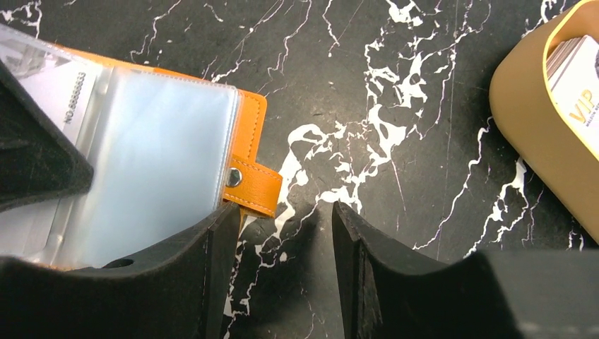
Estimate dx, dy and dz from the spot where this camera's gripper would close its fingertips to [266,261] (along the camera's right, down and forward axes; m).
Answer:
(-0.009, 0.029, 0.009)

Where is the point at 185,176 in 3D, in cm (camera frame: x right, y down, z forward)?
(-5.3, 0.2, 14.1)

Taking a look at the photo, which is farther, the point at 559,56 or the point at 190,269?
the point at 559,56

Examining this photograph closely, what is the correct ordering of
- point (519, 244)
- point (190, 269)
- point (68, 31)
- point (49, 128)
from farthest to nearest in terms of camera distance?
1. point (519, 244)
2. point (68, 31)
3. point (49, 128)
4. point (190, 269)

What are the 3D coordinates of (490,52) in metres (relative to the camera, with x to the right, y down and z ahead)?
(0.135, -0.085, 0.215)

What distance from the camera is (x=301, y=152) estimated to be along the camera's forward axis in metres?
0.171

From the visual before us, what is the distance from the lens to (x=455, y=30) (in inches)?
8.25

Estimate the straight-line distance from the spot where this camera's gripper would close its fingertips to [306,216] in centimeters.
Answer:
2.2

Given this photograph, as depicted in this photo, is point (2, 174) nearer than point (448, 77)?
Yes

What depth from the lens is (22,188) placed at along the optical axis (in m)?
0.105

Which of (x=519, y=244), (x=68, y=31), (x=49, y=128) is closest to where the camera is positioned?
(x=49, y=128)

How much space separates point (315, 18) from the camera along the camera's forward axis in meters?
0.184

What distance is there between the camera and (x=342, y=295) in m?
0.113

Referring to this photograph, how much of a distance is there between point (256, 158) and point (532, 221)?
18.9 centimetres

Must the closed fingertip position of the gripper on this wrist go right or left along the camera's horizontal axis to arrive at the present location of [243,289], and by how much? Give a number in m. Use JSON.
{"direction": "left", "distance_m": 0.021}

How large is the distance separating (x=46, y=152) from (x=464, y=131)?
220 mm

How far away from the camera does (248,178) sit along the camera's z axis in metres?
0.150

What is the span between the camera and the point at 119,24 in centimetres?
15.6

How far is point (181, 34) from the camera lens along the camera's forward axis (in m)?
0.163

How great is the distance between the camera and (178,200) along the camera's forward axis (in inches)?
5.49

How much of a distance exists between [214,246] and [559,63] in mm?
241

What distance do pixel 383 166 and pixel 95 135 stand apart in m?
0.149

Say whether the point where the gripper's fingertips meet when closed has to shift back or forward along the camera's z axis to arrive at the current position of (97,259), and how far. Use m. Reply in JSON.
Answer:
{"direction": "back", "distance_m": 0.019}

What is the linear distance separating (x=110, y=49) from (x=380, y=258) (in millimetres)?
163

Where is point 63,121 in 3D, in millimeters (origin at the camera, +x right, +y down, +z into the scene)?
(-104, -23, 133)

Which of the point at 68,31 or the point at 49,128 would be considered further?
the point at 68,31

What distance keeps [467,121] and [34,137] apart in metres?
0.225
